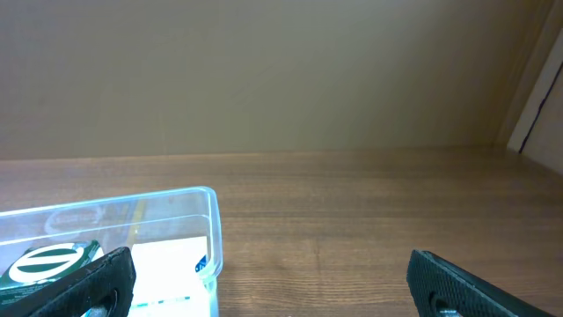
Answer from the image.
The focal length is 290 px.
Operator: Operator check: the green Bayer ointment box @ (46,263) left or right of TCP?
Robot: left
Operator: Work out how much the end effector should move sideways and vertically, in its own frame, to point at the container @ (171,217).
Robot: 12.7 centimeters left, 13.0 centimeters down
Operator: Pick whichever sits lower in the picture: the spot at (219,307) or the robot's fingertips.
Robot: the spot at (219,307)
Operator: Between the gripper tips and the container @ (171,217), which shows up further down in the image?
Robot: the gripper tips
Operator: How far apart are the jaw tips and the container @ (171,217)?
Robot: 27.1 centimeters
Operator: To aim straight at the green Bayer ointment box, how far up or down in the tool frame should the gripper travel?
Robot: 12.7 centimeters down
